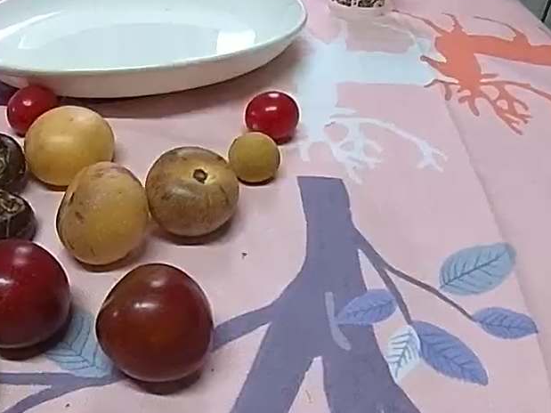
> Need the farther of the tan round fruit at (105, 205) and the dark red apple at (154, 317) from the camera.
Probably the tan round fruit.
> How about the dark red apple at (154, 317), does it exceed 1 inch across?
Yes
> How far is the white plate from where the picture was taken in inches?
15.9 inches from the camera.
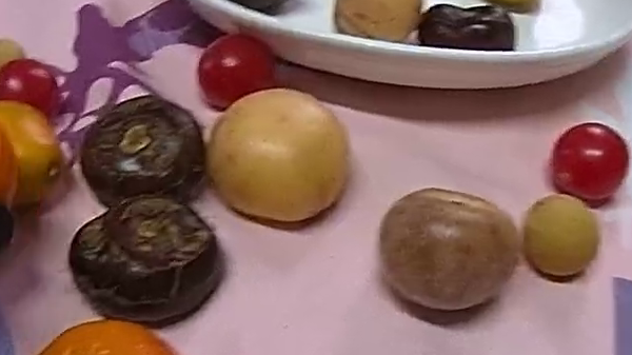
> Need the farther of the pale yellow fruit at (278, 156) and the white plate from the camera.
Probably the white plate.
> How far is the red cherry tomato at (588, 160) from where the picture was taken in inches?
8.5 inches from the camera.
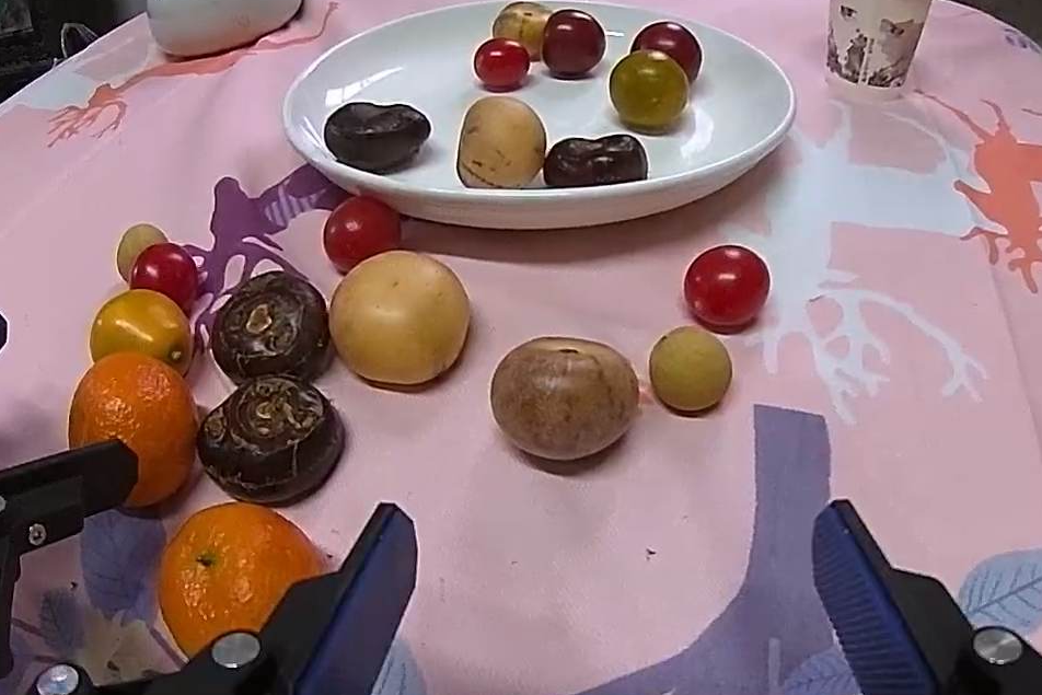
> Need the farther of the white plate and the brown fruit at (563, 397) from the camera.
Probably the white plate.
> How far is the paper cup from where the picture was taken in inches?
13.4 inches from the camera.
